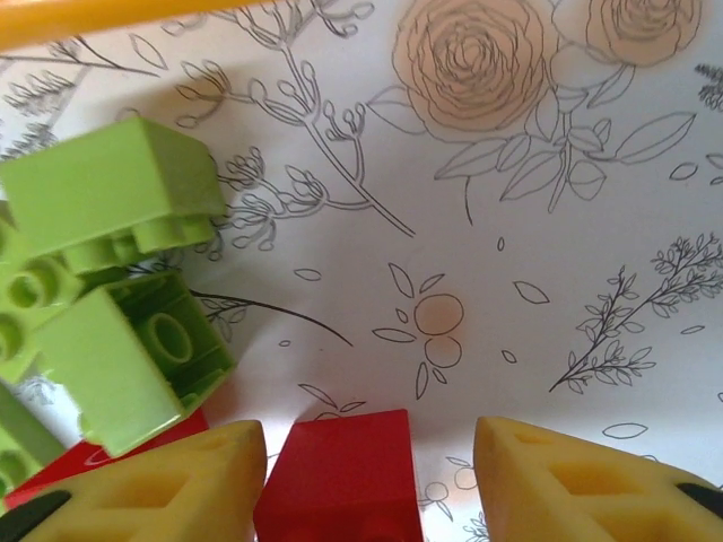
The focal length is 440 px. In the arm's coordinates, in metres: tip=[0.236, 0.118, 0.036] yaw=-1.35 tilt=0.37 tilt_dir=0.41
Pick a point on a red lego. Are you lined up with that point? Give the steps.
Red lego: pixel (340, 484)
Going straight down, the gripper lands at: (375, 396)
Error right in the picture: about -0.007 m
Error up in the picture: about -0.007 m
Picture right, in the arm's axes = (cos(yaw), sin(yaw)) = (cos(-1.35), sin(-1.35)) = (0.219, -0.976)
Picture up, in the arm's axes = (-sin(yaw), cos(yaw)) = (0.976, 0.219)
Move = error right * picture right + error up * picture up = -0.007 * (0.219, -0.976) + (-0.007) * (0.976, 0.219) = (-0.008, 0.005) m
Goal = tip + move = (0.236, 0.118) + (-0.008, 0.005) = (0.228, 0.123) m
Distance to move = sqrt((-0.008)^2 + 0.005^2) = 0.009 m
Lined up (within 0.02 m)? 0.009 < 0.02, so yes
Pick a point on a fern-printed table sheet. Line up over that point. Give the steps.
Fern-printed table sheet: pixel (470, 228)
Going straight down, the gripper lands at: (375, 396)
Error right in the picture: about 0.024 m
Error up in the picture: about 0.044 m
Picture right, in the arm's axes = (cos(yaw), sin(yaw)) = (cos(-1.35), sin(-1.35)) = (0.219, -0.976)
Picture up, in the arm's axes = (-sin(yaw), cos(yaw)) = (0.976, 0.219)
Move = error right * picture right + error up * picture up = 0.024 * (0.219, -0.976) + 0.044 * (0.976, 0.219) = (0.048, -0.014) m
Goal = tip + move = (0.236, 0.118) + (0.048, -0.014) = (0.284, 0.104) m
Distance to move = sqrt(0.048^2 + (-0.014)^2) = 0.050 m
Lined up before the move (within 0.02 m)? 0.050 >= 0.02, so no
